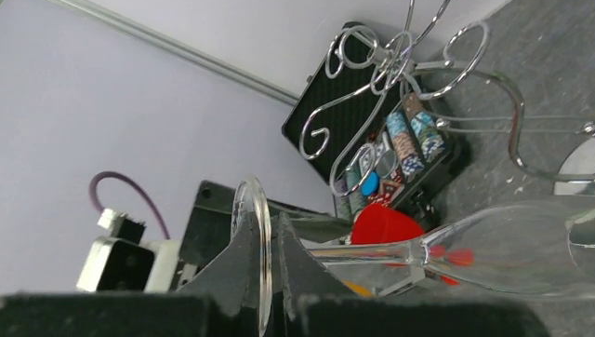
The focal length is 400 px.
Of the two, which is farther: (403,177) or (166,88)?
(166,88)

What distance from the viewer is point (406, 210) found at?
739 mm

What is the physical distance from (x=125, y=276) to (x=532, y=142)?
0.56 meters

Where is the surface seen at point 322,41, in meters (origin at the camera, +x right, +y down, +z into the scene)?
(0.057, -0.300, 0.960)

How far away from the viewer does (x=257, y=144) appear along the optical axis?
109.0cm

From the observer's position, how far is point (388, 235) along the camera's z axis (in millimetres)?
543

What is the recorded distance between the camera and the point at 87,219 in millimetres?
843

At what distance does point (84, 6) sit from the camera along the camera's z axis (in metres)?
0.95

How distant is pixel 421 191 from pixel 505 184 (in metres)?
0.14

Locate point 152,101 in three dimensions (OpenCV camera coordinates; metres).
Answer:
(-0.364, -0.169, 0.990)

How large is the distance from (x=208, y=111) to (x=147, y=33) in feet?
0.82

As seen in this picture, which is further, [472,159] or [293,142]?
[293,142]

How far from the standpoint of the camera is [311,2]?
33.98 inches

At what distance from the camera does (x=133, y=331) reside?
0.103 ft

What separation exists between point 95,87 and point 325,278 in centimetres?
100.3

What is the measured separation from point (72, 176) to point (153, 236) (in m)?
0.22

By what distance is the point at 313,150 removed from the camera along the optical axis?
1014 mm

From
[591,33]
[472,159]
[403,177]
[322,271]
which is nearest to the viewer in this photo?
[322,271]

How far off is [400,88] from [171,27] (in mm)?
587

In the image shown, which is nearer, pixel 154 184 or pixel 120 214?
pixel 120 214

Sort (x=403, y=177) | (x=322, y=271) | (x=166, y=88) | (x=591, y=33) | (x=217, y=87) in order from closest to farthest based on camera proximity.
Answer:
(x=322, y=271), (x=591, y=33), (x=403, y=177), (x=166, y=88), (x=217, y=87)

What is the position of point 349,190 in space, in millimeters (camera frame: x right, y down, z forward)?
(109, 47, 873)

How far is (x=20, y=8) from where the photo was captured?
2.962ft
